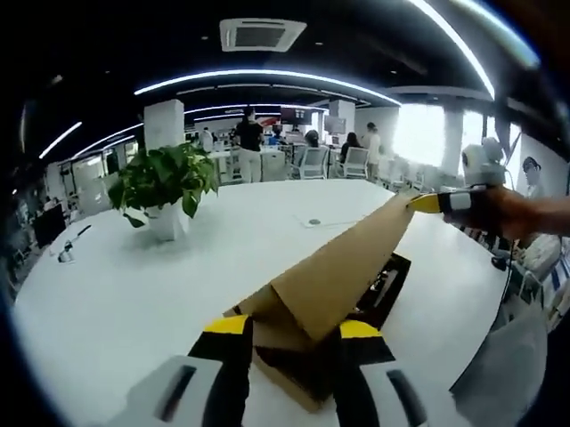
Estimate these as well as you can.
Of pixel (199, 218) and pixel (405, 123), which is a longer way from the camera?

pixel (405, 123)

What's the length of the vector from pixel (199, 218) to pixel (232, 210) (meters)? Number only.

0.13

At what distance from the camera does pixel (157, 146) appear (meters)? Number only.

3.64

Who's closer to the camera, pixel (275, 180) or pixel (232, 210)?

pixel (232, 210)

closer to camera: pixel (325, 138) or pixel (158, 239)?

pixel (158, 239)

Find the real distance, not the image one, between pixel (405, 123) and pixel (158, 239). [meters] Number only.

5.33

